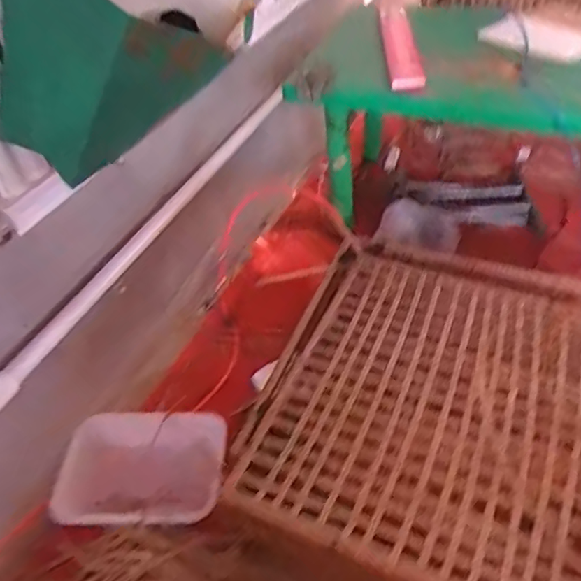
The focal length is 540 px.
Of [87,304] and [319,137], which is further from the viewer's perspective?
[319,137]

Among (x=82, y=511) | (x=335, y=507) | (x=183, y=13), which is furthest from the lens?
(x=82, y=511)

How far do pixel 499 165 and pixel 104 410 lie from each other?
1303 millimetres

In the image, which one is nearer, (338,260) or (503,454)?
(503,454)

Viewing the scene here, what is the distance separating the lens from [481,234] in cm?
141.9

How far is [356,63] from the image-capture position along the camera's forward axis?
1.392 metres

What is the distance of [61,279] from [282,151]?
607mm

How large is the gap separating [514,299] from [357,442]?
453mm

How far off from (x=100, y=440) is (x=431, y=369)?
0.589m

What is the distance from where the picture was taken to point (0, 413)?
2.511ft

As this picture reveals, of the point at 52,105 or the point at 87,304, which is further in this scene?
the point at 87,304

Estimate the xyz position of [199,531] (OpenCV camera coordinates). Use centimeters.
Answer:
(-14.9, 40.1, 92.2)

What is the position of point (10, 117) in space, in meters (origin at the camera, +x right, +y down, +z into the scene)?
(-0.289, -0.180, 0.579)

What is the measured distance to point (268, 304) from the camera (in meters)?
1.146

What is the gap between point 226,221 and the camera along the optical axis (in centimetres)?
119.7

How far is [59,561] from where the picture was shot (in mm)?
893

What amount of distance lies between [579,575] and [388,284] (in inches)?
22.84

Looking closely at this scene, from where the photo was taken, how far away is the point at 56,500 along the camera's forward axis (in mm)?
870

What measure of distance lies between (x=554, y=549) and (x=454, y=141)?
119.4 cm

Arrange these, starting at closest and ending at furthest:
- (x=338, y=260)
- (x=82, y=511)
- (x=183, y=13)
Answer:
(x=183, y=13)
(x=82, y=511)
(x=338, y=260)

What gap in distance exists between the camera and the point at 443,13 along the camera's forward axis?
1380mm

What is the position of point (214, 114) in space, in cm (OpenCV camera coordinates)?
(-14.5, -34.0, 104.6)

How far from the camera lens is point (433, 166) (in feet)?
5.260
